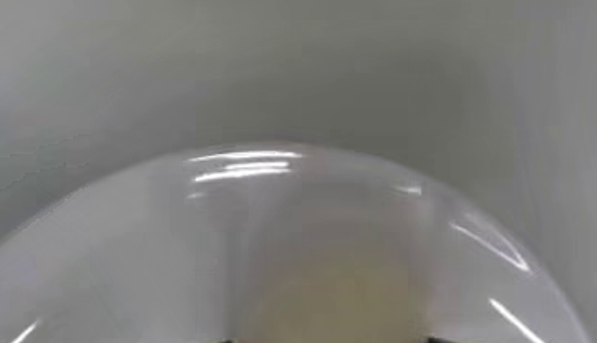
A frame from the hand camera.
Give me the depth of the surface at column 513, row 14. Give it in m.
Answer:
From the viewpoint of this photo, the surface at column 513, row 14 is 0.261 m away.
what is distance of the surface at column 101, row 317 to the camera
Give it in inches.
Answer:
The estimated depth of the surface at column 101, row 317 from the camera is 8.5 in.
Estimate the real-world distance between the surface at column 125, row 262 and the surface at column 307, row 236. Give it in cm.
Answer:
The estimated distance from the surface at column 307, row 236 to the surface at column 125, row 262 is 7.4 cm.
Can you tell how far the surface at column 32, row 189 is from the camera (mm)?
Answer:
The camera sees the surface at column 32, row 189 at a depth of 227 mm.
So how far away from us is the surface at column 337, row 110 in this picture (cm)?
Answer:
Seen from the camera, the surface at column 337, row 110 lies at a depth of 24.7 cm.
